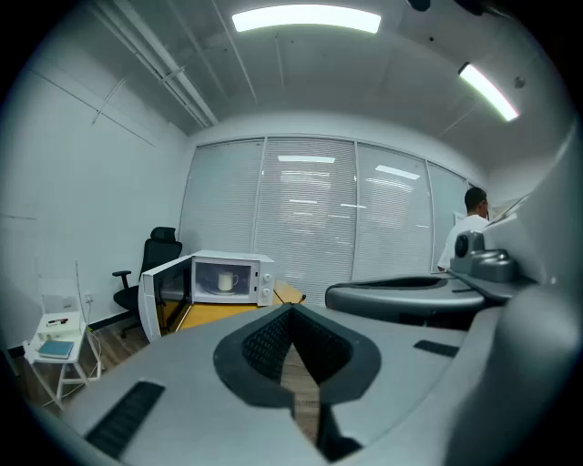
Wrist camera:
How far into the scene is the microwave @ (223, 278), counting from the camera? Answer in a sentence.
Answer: It's roughly 0.72 metres from the lens.
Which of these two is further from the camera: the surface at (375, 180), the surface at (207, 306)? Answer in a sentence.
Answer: The surface at (375, 180), it's more distant.
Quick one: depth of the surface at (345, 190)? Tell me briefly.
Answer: Estimated at 1.47 metres.
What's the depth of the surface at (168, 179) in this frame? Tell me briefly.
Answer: About 1.50 metres from the camera.
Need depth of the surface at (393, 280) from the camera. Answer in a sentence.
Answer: I'd estimate 0.10 metres.
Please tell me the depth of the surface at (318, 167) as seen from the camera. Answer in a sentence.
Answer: The surface at (318, 167) sits about 1.50 metres away.
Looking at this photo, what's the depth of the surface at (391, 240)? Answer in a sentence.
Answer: The camera is 1.40 metres from the surface at (391, 240).
